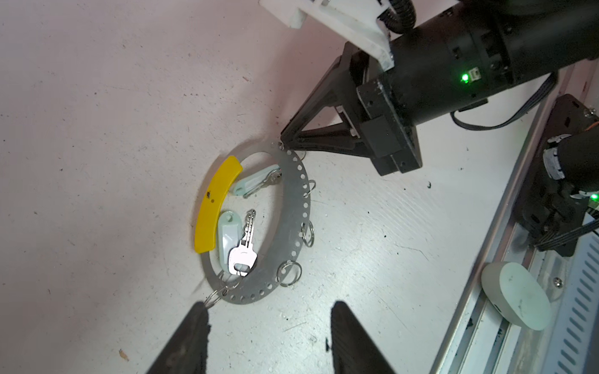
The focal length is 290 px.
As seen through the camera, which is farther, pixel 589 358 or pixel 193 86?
pixel 589 358

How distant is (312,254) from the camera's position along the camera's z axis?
0.270 m

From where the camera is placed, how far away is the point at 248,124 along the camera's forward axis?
0.277 m

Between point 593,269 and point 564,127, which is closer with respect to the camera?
point 593,269

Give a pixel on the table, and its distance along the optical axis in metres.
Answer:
(36, 84), 0.226 metres

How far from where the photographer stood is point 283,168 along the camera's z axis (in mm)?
272

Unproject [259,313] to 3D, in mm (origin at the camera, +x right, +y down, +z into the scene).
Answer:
(-35, 98, 247)

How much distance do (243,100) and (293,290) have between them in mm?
175

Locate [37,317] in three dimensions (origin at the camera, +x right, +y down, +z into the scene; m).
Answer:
(-0.193, 0.090, 0.200)

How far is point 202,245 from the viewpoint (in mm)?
239

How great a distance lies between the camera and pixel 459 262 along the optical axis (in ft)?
1.028

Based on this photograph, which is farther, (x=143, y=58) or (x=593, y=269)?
(x=593, y=269)

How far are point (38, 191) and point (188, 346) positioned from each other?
9.20 inches

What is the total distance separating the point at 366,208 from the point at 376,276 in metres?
0.060

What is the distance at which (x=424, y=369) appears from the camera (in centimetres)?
28.1

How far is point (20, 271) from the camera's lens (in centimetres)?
20.1

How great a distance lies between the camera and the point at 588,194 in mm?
360

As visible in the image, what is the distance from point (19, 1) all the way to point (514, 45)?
402mm
